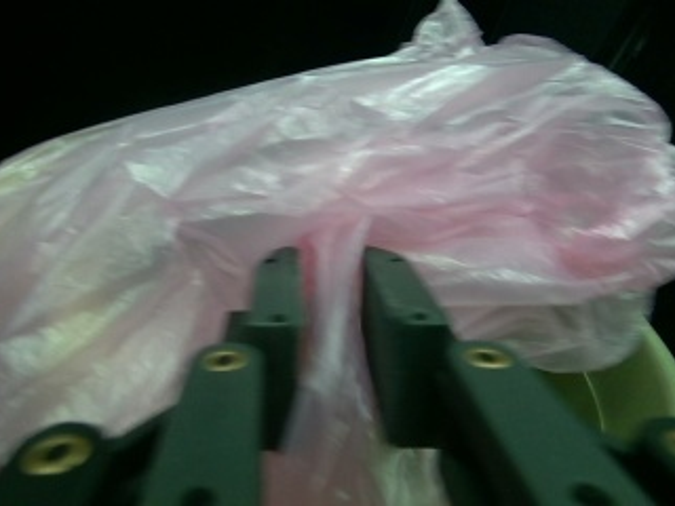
Query: Point (336, 45) is how far from the camera?
Result: around 1.41 m
Query: Could you estimate how far point (576, 45) is from the camera?
Result: around 1.37 m
Query: So how far away from us is point (53, 123) in this picture?
Result: around 1.13 m
Query: I need the actual distance from point (408, 332) to point (271, 224), not the on-screen one.
Result: around 0.06 m
Query: How far into the scene is point (271, 224), counting from the camera?
Result: around 0.12 m
